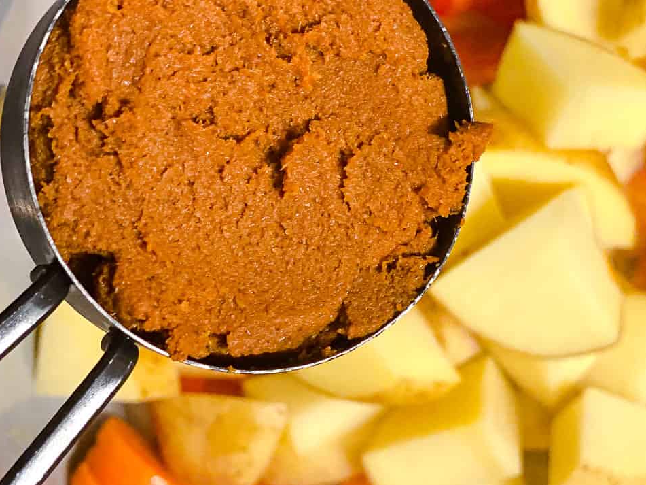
I need the width of the diced potato seen at x=542, y=287. 2.6 cm
